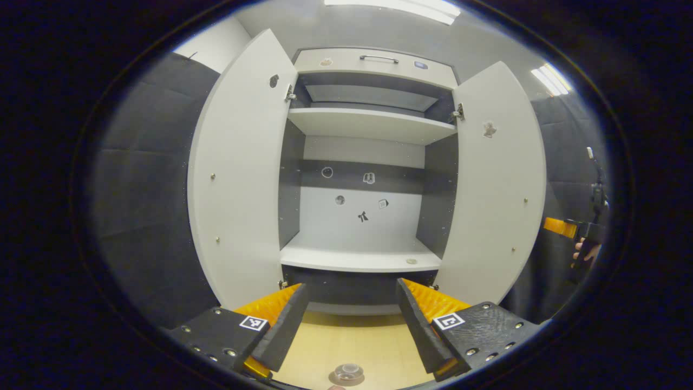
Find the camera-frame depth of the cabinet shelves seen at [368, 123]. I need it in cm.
That's 48.4 cm.

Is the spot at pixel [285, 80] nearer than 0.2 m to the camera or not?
No

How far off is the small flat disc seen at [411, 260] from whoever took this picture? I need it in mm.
Its depth is about 484 mm.

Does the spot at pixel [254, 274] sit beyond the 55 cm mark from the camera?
No

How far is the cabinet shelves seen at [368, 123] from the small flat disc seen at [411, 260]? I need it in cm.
Straight line: 50.4 cm.

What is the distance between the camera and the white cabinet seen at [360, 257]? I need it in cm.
Close to 51.1 cm.

